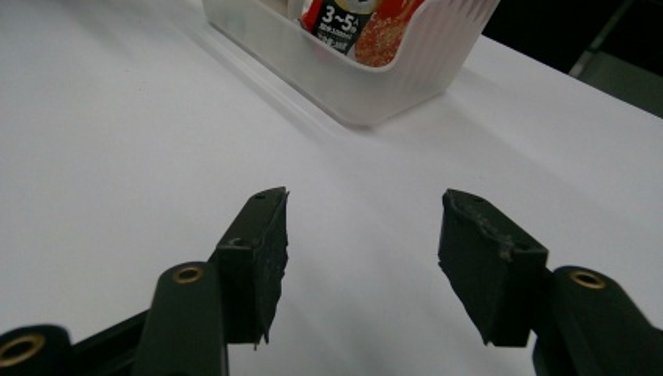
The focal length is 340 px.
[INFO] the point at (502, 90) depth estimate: 321 millimeters
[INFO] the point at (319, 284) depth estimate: 162 millimeters
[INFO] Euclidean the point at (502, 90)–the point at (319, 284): 270 millimeters
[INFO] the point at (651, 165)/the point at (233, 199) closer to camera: The point at (233, 199)
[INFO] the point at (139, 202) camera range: 177 millimeters
